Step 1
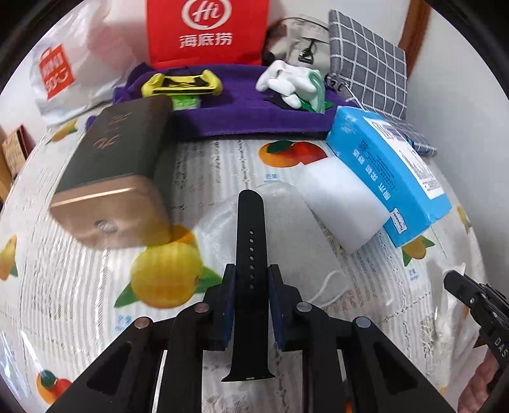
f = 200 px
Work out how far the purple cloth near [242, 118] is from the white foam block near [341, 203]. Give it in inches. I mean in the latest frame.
about 5.0 in
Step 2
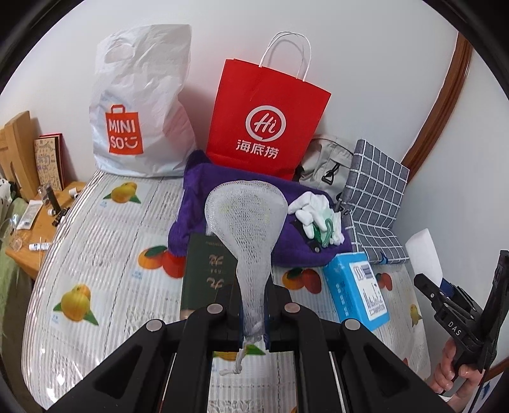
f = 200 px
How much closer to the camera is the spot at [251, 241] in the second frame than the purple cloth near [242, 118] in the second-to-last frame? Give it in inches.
2.1 in
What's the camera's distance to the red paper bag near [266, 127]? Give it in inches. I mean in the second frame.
about 15.1 in
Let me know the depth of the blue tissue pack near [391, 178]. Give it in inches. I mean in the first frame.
about 5.6 in
